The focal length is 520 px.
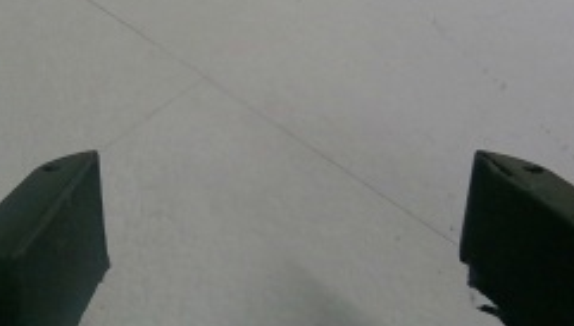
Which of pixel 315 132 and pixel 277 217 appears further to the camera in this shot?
pixel 315 132

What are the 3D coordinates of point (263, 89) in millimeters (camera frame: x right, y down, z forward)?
(-9, -26, 185)

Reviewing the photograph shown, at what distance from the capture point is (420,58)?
7.95 inches

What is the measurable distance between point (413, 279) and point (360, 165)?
40mm

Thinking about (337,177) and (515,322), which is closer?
(515,322)

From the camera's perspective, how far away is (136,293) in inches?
5.29

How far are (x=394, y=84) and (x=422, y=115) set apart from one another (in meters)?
0.017

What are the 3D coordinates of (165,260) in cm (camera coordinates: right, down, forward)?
(-3.4, 2.7, 14.1)

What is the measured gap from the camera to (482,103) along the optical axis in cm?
19.0

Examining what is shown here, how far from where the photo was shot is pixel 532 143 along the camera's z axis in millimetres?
179

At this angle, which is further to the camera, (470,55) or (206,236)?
(470,55)

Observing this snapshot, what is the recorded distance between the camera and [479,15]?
0.221 metres

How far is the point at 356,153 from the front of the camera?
0.171 m

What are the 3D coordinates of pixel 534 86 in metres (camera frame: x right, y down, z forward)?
(0.090, -0.028, 0.197)

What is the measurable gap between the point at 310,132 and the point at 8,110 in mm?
104

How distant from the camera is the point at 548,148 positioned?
17.9 centimetres

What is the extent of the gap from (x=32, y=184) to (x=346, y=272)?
9.0 cm

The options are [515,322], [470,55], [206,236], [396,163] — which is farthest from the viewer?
[470,55]

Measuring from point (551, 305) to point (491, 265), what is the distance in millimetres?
14

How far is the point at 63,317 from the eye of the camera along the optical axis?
7.6cm

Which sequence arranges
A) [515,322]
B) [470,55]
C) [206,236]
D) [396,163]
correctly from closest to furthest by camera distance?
1. [515,322]
2. [206,236]
3. [396,163]
4. [470,55]

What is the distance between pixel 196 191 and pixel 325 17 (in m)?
0.099

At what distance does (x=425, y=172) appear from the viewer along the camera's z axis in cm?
16.8
